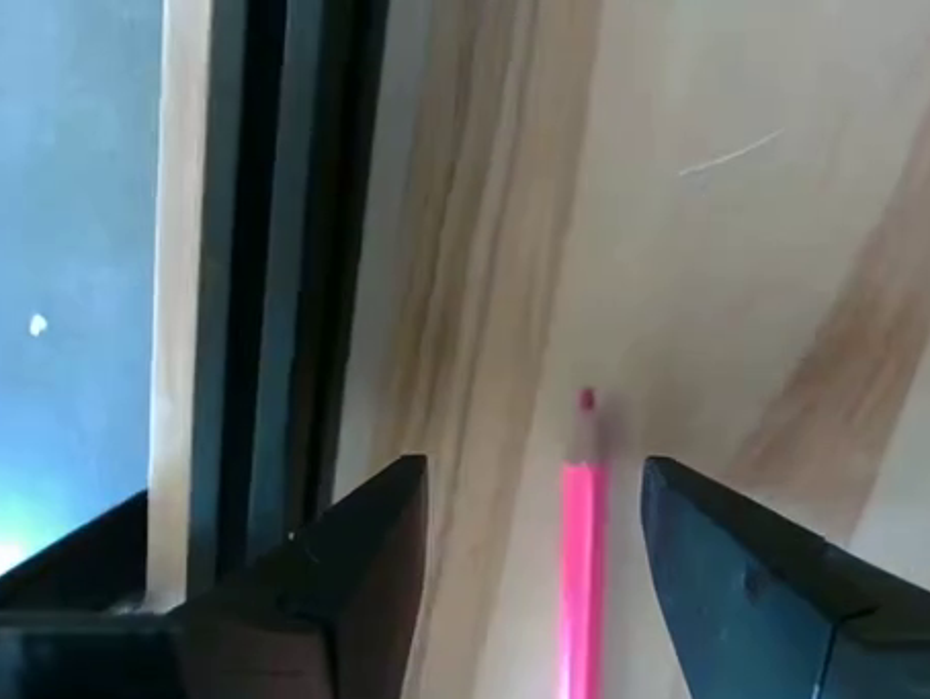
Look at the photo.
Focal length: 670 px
### What left-right shift would put the TCP in line with the pink pencil seen at [578, 585]? Give it in centimeters.
0.7cm right

### Tell me the distance from the viewpoint to the pink pencil seen at [578, 585]. Give it in centimeters.
12.5cm

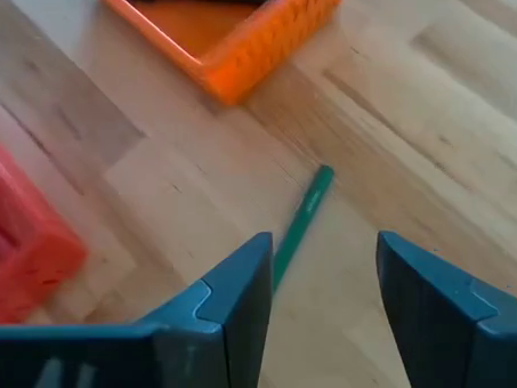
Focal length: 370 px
### What left-right shift would put the TCP in line with the green pencil seen at [301, 219]? Give it in centimeters.
0.8cm left

### Tell me the distance from the viewpoint to the green pencil seen at [301, 219]. Give it in centimeters.
17.2cm

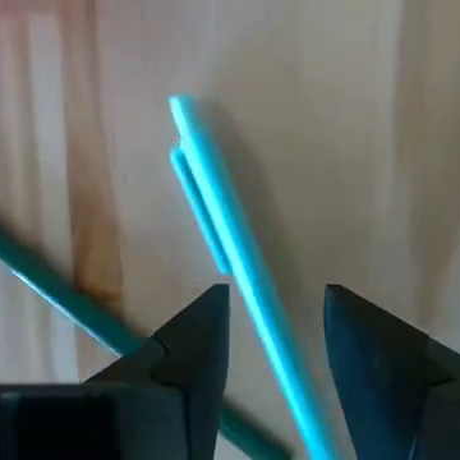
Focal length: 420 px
### What left-right shift would put the TCP in line with the teal pen seen at [243, 276]? Give it in centimeters.
1.1cm left

### Tell me the distance from the viewpoint to the teal pen seen at [243, 276]. Give it in centimeters.
11.9cm

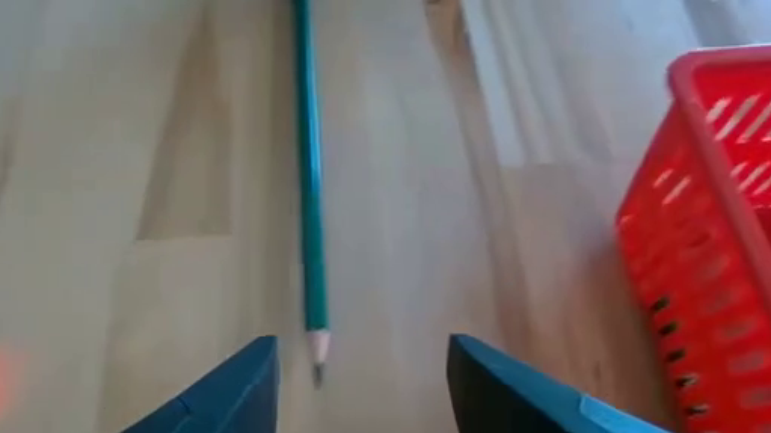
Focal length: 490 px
### What left-right shift would put the TCP in line with the red bin seen at [737, 225]? Give it in centimeters.
7.1cm right

### Tell me the distance from the viewpoint to the red bin seen at [737, 225]. Give it in centimeters.
9.6cm

